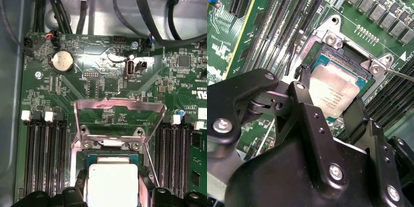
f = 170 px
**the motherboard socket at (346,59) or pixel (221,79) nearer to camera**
The motherboard socket at (346,59)

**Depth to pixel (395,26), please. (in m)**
0.126 metres

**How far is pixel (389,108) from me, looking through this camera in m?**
0.169 metres

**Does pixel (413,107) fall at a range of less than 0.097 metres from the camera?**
No

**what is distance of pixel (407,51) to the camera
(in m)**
0.141 metres

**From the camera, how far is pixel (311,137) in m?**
0.071 metres

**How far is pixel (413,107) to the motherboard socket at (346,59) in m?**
0.087 metres

